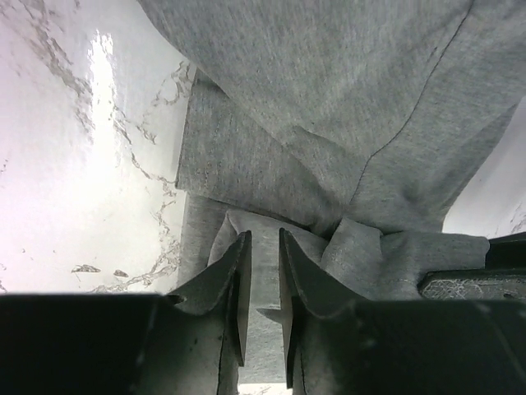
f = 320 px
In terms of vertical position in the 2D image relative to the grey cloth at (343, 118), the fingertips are further down.
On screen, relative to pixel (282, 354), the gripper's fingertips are higher.
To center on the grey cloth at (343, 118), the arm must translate right.
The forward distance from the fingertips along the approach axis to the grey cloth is 60 mm.
